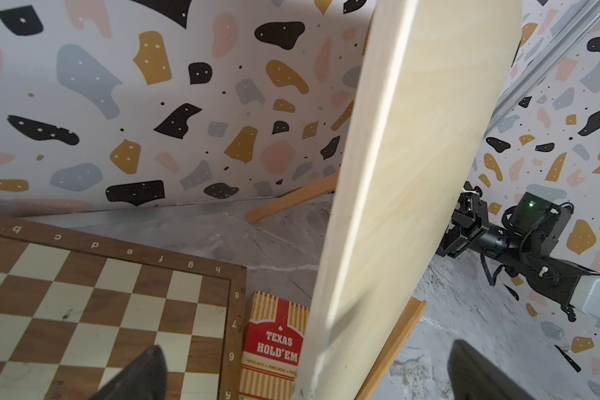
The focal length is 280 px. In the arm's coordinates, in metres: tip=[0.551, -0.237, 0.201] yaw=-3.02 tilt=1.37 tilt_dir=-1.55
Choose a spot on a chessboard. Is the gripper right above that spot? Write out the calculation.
Chessboard: at (40, 303)
Where the gripper would land: below the picture
Error right in the picture: about -0.131 m
Error up in the picture: about 0.064 m
Picture right, in the arm's axes = (cos(yaw), sin(yaw)) = (cos(-3.02), sin(-3.02)) = (-0.993, -0.121)
Picture up, in the arm's axes = (-sin(yaw), cos(yaw)) = (0.121, -0.993)
Move = error right * picture right + error up * picture up = -0.131 * (-0.993, -0.121) + 0.064 * (0.121, -0.993) = (0.138, -0.048) m
New position = tip + move = (0.551, -0.237) + (0.138, -0.048) = (0.689, -0.285) m
Distance to move = sqrt(0.138^2 + (-0.048)^2) = 0.146 m
Lined up (within 0.02 m)? 0.146 >= 0.02, so no
